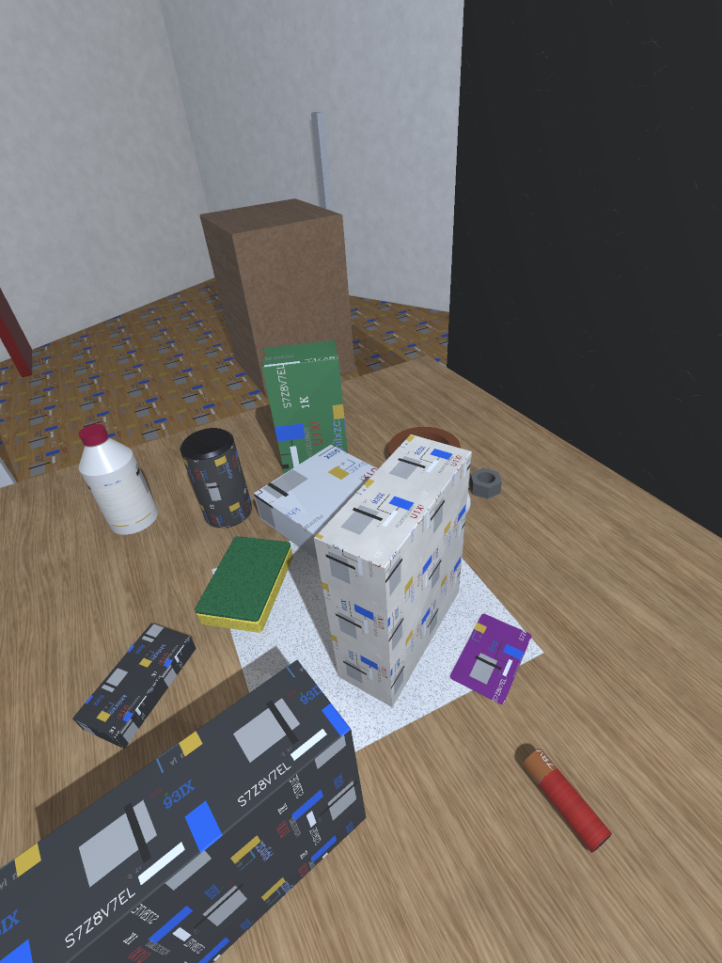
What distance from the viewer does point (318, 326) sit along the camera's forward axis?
7.497 ft

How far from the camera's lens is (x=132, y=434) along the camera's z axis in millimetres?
2181

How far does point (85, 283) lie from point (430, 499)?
11.672ft

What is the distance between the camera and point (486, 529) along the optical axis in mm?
630

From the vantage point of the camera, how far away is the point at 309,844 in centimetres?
34.1

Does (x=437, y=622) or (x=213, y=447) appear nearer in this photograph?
(x=437, y=622)

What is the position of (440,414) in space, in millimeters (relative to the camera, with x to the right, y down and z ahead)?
(137, -116, 850)

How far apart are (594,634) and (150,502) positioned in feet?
1.86

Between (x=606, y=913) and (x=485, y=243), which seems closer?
(x=606, y=913)

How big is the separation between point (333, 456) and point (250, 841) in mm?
477

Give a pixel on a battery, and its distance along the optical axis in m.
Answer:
(567, 800), 0.375 m

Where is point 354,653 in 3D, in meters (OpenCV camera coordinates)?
(-0.005, 0.151, 0.435)

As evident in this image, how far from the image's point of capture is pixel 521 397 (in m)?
0.91

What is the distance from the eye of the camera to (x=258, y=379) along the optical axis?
237.5 cm

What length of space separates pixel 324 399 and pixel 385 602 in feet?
1.26

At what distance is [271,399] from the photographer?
66.8 cm

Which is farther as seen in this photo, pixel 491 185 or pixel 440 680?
pixel 491 185

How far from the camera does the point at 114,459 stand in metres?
0.61

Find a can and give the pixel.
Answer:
[216,477]
